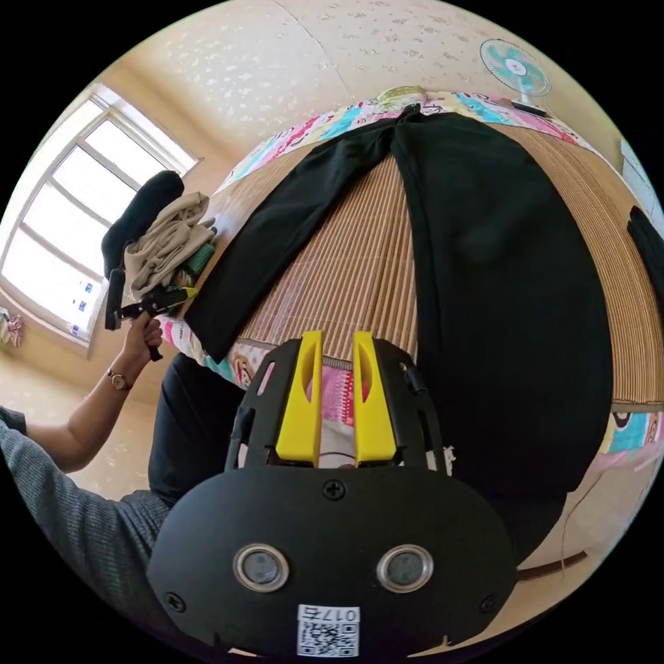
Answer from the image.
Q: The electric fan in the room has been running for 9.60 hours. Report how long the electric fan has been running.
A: The electric fan has been running for 9.60 hours.
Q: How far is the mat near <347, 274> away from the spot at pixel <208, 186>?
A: 73.9 inches
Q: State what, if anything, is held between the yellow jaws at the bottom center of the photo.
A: Nothing is held between the yellow jaws, which are open.
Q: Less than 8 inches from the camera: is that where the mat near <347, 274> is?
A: No
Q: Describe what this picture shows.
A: A fisheye view from a gripper with yellow jaws shows black pants spread on a bed with a bamboo-style mat, while a person at the left holds another gripper near a pile of clothes by a window.
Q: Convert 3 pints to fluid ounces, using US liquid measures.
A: 3 US pints equal 48 US fluid ounces.
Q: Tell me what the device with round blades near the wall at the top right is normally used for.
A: It is a fan, normally used to move air and keep people cool.
